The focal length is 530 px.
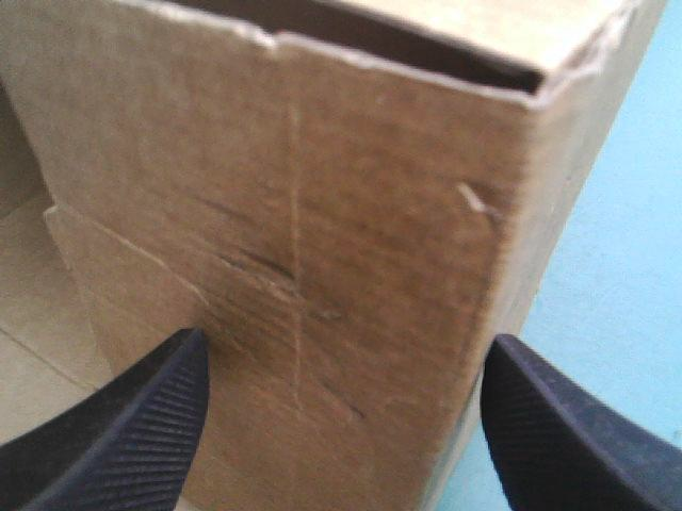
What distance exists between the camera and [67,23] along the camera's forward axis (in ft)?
0.301

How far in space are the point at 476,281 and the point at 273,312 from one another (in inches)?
1.83

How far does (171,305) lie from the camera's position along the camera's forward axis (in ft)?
0.425

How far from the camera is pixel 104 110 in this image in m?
0.100

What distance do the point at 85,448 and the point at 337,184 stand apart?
50 millimetres

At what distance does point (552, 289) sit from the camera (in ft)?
0.852

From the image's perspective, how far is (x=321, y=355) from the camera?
10.7 centimetres

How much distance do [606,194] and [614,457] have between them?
24.6 cm

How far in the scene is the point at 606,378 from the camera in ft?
0.770

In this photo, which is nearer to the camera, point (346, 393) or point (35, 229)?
point (346, 393)

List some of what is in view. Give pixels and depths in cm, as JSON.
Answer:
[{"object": "box", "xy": [320, 192], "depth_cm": 8.2}, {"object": "cover", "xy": [373, 234], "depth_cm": 8.1}]

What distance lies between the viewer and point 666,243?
269 mm

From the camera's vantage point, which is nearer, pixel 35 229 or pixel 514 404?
pixel 514 404

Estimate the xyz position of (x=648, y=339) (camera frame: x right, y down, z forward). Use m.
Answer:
(0.141, 0.050, 0.243)

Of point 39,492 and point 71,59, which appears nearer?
point 39,492

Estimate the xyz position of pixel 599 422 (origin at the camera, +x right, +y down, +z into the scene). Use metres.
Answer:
(0.041, 0.030, 0.083)

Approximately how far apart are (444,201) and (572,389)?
48 mm

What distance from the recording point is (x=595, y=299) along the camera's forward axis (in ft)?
0.838
